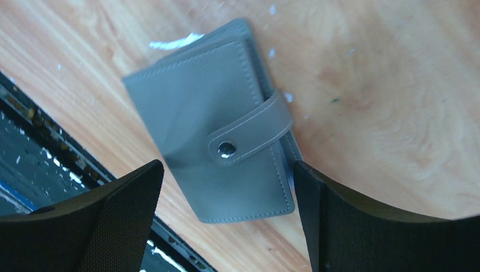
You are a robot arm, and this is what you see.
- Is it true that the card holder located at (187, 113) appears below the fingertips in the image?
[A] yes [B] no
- [B] no
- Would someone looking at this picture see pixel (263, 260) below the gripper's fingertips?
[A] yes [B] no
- [A] yes
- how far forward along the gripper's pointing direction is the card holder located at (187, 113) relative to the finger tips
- 11 millimeters.
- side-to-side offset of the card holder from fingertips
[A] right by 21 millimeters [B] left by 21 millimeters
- [B] left by 21 millimeters
